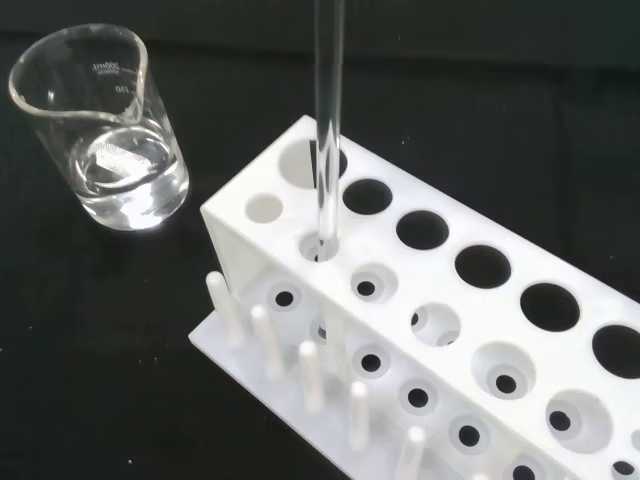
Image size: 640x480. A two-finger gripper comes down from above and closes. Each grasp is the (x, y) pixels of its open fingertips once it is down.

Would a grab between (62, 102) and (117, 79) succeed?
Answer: No

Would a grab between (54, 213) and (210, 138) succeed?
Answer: No

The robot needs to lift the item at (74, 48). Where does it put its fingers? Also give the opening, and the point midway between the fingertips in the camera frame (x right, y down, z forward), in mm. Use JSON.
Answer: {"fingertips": [[14, 143], [179, 81]], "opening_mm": 90, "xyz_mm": [-118, -68, 324]}

